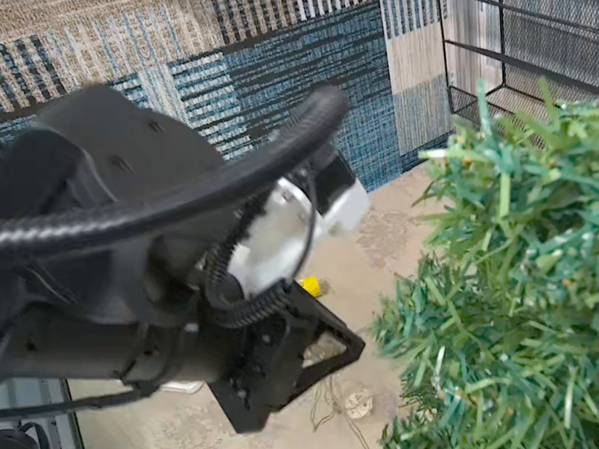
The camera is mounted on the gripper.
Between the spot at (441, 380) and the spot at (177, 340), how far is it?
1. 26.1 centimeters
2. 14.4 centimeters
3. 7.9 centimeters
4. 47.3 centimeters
2.

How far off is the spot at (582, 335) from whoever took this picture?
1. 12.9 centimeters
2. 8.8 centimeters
1.

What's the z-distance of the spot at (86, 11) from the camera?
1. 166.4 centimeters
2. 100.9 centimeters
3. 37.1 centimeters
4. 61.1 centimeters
4.

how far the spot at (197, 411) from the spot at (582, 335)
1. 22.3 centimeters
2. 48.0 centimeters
2.

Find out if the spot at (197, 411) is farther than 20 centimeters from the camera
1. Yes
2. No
1.

